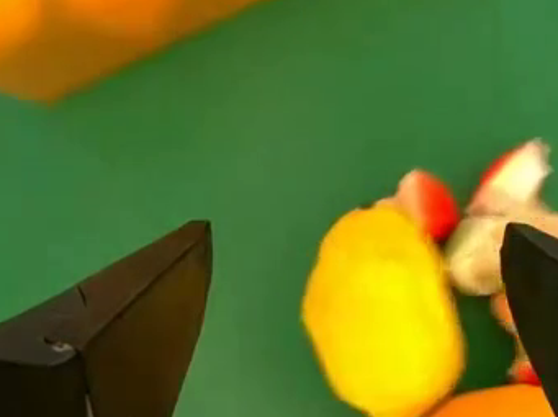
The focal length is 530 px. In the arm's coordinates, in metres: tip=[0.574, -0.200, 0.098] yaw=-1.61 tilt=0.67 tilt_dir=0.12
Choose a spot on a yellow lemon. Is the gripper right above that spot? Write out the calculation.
Yellow lemon: pixel (383, 318)
Where the gripper would land: (371, 268)
Gap right in the picture: about 0.003 m
Gap up in the picture: about -0.014 m
Picture right, in the arm's axes = (cos(yaw), sin(yaw)) = (cos(-1.61), sin(-1.61)) = (-0.039, -0.999)
Picture up, in the arm's axes = (-sin(yaw), cos(yaw)) = (0.999, -0.039)
Move = gap right * picture right + gap up * picture up = 0.003 * (-0.039, -0.999) + (-0.014) * (0.999, -0.039) = (-0.014, -0.002) m
Target = tip + move = (0.574, -0.200) + (-0.014, -0.002) = (0.560, -0.202) m
Distance to move = sqrt((-0.014)^2 + (-0.002)^2) = 0.014 m
Lined up (within 0.02 m)? 0.014 < 0.02, so yes
